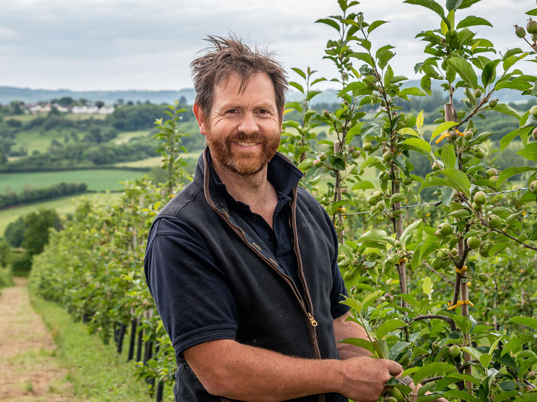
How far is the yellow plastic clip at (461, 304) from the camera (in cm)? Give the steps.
Edges: (446, 308), (473, 304)
Actual size ≈ 10.6 cm
Apparent size = √((473 - 446)² + (308 - 304)²) = 27 px
Focal length ≈ 540 px
Depth = focal length · actual size / apparent size = 540 · 10.6 / 27 = 212.0 cm
